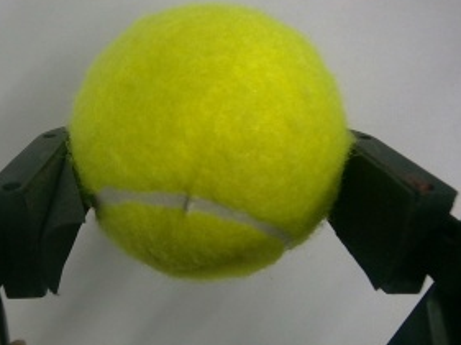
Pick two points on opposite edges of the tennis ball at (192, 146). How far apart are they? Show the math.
True span ≈ 5.5 cm
Opposite edges: (83, 183), (338, 98)
Apparent span = √((338 − 83)² + (183 − 98)²) = 269 px
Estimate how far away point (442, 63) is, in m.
0.191
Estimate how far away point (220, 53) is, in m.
0.062
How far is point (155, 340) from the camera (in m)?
0.165
